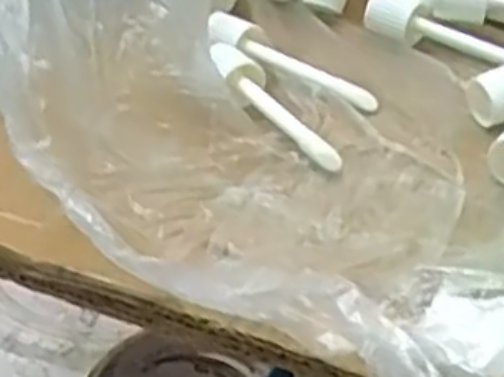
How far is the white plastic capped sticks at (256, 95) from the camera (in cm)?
35.0
